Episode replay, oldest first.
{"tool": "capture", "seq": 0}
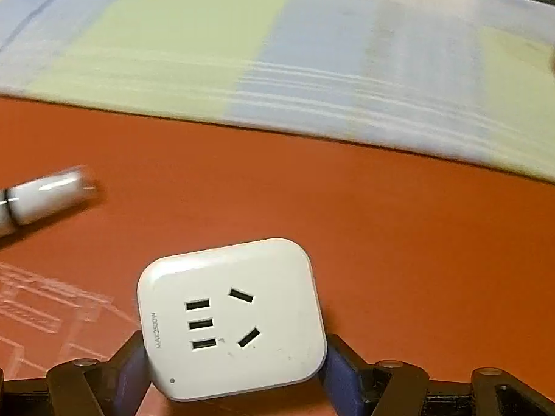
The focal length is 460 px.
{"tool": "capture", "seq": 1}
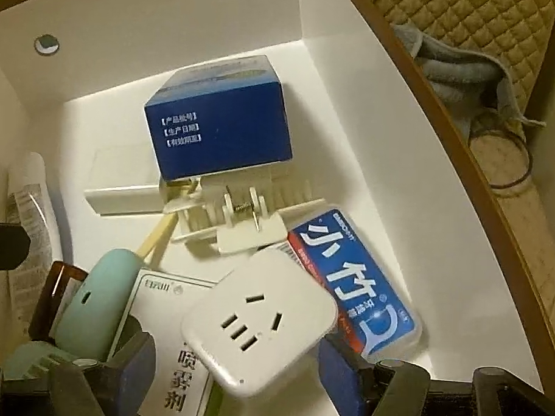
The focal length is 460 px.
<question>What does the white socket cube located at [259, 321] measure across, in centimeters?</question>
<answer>Around 5.8 centimeters across.</answer>
